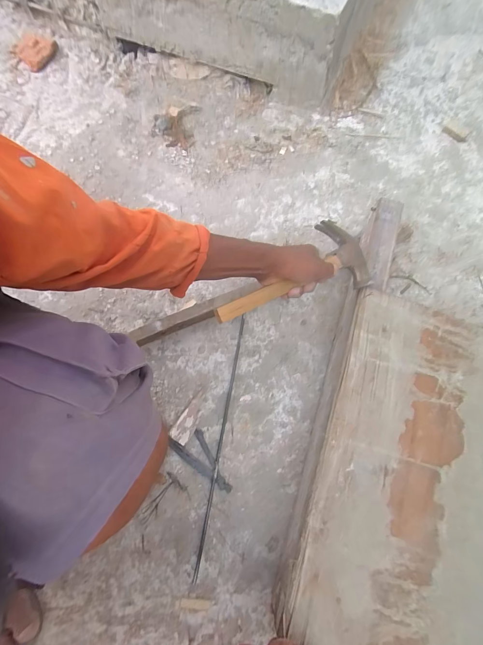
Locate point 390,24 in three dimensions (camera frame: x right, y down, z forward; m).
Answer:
(0.433, -0.861, 0.852)

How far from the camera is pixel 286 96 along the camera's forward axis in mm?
737

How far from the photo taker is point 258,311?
0.603 metres

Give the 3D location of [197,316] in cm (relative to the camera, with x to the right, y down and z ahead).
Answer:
(-8.5, -1.1, 56.4)

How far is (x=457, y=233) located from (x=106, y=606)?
3.191 ft

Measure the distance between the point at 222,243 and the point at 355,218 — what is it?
421 mm

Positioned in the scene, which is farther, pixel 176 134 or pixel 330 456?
pixel 176 134

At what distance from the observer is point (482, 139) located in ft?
2.396

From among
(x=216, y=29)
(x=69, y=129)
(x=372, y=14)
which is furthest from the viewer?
(x=372, y=14)

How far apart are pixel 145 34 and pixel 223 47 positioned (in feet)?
0.711

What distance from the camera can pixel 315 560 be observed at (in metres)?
0.394

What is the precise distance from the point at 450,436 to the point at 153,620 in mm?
544

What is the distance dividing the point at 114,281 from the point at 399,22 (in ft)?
3.784

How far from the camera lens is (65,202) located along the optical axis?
0.232 metres

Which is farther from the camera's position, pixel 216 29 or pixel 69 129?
pixel 69 129

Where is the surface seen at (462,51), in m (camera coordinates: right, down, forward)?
(0.627, -0.766, 0.833)

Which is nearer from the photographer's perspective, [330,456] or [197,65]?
[330,456]

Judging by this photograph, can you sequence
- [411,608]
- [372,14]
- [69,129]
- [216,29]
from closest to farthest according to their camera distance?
[411,608] < [216,29] < [69,129] < [372,14]

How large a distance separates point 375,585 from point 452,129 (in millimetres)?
975

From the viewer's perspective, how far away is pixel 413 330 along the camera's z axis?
1.605ft

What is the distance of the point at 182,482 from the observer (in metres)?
0.511

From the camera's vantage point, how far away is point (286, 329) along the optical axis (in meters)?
0.597

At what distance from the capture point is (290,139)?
28.64 inches
